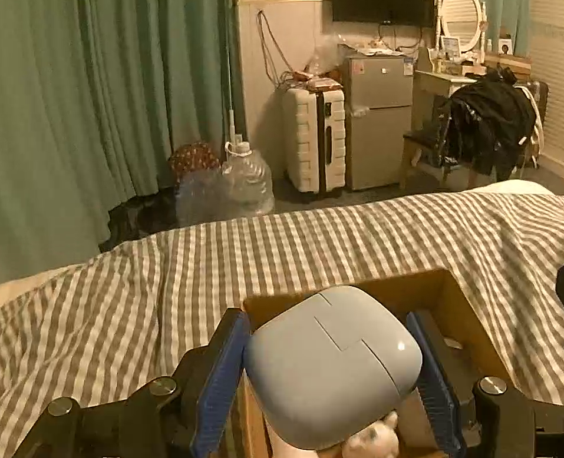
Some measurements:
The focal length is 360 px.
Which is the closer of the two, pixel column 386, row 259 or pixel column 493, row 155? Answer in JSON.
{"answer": "pixel column 386, row 259"}
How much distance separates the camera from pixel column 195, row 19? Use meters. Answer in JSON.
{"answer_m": 1.88}
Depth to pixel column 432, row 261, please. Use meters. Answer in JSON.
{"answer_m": 0.47}
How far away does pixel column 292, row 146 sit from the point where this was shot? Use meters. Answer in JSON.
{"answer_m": 2.04}
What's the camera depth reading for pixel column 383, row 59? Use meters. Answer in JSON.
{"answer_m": 1.79}
